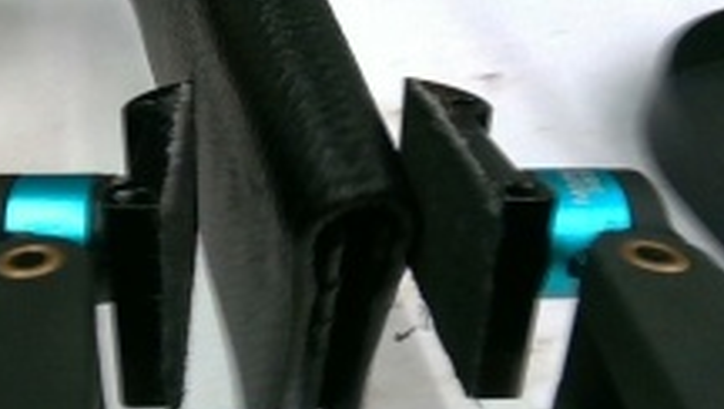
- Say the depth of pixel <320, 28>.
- Looks like 0.111 m.
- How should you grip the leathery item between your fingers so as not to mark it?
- Gently, with light pressure
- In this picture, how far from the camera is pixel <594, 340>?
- I'd say 0.079 m.
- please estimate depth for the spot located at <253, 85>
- Roughly 0.104 m.
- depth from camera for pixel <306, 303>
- 0.097 m, roughly.
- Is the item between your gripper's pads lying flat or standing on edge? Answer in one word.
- Standing
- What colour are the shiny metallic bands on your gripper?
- Bright turquoise blue
